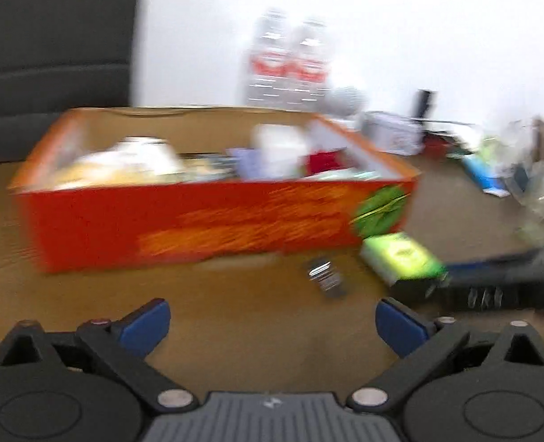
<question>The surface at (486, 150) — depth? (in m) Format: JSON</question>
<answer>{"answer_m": 0.622}</answer>
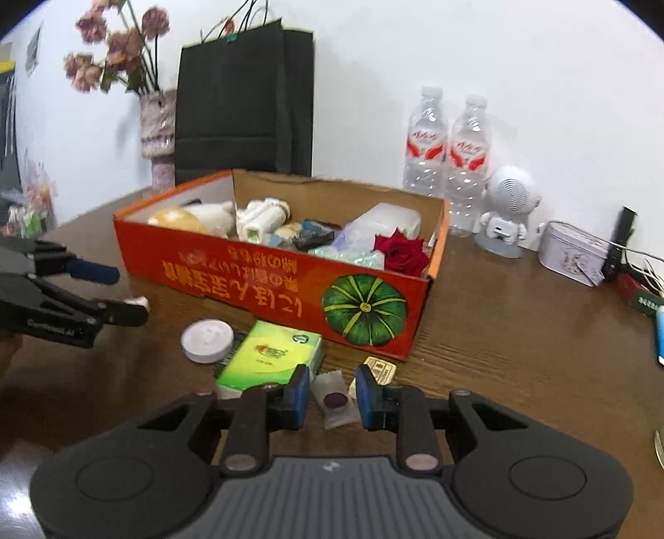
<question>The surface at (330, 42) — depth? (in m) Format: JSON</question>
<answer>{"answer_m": 0.405}</answer>
